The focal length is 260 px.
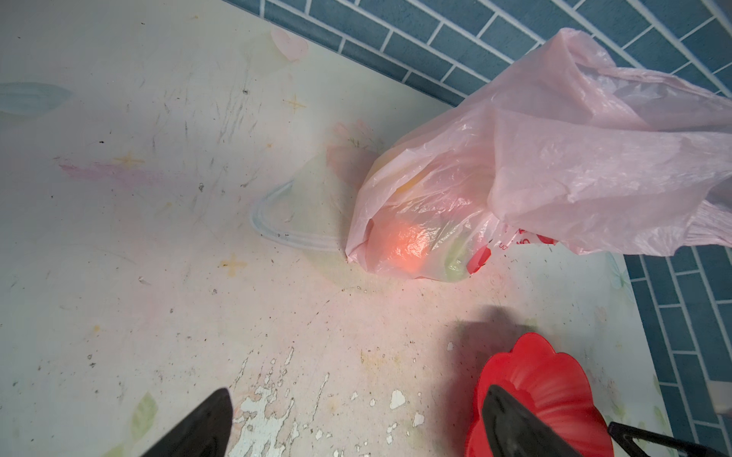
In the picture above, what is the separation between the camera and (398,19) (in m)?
0.384

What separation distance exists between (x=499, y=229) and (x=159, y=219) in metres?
0.347

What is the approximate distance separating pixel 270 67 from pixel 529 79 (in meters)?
0.315

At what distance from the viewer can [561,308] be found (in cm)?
46.2

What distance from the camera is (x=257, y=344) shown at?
0.847 feet

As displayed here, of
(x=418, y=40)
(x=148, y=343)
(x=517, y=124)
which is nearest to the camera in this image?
(x=517, y=124)

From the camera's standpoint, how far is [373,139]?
388mm

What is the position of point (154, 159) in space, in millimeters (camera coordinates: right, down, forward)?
(-207, -87, 265)

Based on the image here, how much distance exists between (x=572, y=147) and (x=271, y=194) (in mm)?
277

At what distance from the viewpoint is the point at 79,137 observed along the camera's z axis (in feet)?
0.802

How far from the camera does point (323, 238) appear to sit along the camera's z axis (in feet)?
1.034

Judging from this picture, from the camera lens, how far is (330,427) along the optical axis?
26.5cm

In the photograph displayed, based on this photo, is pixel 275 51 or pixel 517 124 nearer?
pixel 517 124

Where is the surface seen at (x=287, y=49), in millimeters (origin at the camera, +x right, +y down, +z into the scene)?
(-98, -267, 366)

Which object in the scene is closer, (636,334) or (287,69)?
(287,69)

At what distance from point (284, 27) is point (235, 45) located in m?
0.109

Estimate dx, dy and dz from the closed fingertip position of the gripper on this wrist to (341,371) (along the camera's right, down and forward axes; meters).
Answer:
(-0.015, 0.075, 0.189)

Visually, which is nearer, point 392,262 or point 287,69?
point 392,262

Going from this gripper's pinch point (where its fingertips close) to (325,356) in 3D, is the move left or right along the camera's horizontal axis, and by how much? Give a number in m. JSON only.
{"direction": "left", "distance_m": 0.033}

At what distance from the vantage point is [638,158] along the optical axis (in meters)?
0.153

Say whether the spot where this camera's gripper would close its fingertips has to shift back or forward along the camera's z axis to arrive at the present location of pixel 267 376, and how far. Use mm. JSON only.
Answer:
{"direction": "forward", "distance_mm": 160}

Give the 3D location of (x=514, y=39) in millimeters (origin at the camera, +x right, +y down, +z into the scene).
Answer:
(248, -307, 402)

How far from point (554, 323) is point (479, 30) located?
0.464 metres

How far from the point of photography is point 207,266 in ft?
0.847

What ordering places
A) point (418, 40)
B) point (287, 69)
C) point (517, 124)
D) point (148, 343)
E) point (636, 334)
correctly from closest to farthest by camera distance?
point (517, 124), point (148, 343), point (287, 69), point (418, 40), point (636, 334)

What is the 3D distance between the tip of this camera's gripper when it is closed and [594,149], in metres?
0.197

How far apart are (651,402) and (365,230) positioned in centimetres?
67.1
